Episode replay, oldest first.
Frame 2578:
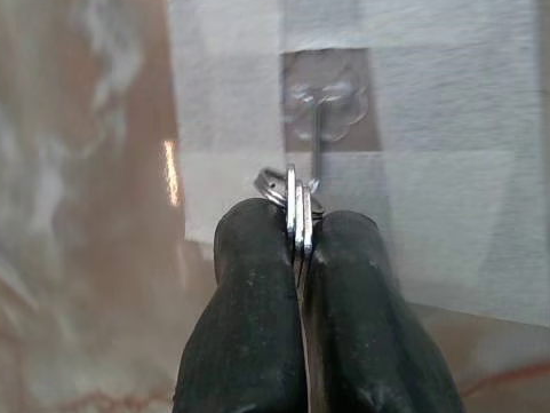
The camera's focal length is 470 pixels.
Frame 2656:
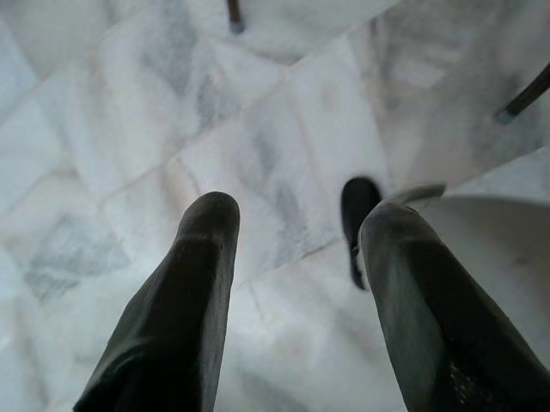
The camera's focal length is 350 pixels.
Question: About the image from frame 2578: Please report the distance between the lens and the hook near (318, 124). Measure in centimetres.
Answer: 12.3cm

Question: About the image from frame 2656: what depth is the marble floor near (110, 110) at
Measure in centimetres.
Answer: 67.2cm

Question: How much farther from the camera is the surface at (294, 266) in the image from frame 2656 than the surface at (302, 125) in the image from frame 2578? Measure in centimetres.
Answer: 51.9cm

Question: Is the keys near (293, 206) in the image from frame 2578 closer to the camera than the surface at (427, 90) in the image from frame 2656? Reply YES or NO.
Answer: YES

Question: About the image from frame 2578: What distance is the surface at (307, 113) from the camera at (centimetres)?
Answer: 12.3cm

